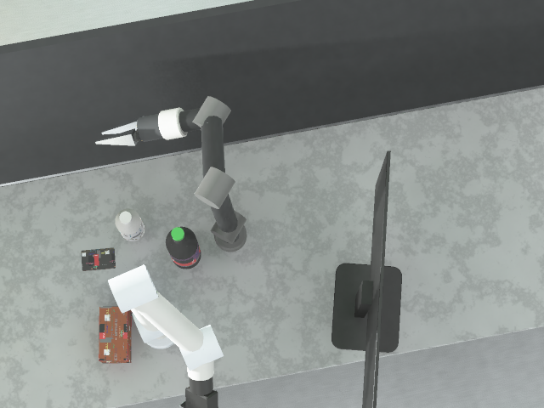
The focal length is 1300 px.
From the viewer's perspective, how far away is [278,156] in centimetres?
338.8

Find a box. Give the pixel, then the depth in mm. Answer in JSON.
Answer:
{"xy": [115, 336], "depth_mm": 3212}

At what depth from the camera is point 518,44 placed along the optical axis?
3632 mm

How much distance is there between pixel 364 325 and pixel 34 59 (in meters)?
1.049

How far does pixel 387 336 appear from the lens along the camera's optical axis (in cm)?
328.2

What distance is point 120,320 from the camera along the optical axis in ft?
10.565

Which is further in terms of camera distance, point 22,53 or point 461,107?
point 461,107

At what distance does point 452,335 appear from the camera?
3.292m

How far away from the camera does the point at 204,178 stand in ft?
9.223

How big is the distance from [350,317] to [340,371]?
26.76 inches

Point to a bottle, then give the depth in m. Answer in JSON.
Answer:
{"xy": [129, 224], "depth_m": 3.212}

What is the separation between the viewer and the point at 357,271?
331.6 centimetres

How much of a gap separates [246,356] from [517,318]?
69.3cm

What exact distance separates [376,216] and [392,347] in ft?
1.204

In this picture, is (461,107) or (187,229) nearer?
(187,229)

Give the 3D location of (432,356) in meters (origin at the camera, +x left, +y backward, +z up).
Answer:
(-0.486, -3.944, -0.463)

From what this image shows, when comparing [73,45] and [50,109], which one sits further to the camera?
[50,109]

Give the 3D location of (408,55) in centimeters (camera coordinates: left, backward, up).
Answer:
(-37.2, -353.8, 40.4)

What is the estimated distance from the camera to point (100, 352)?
10.512 ft
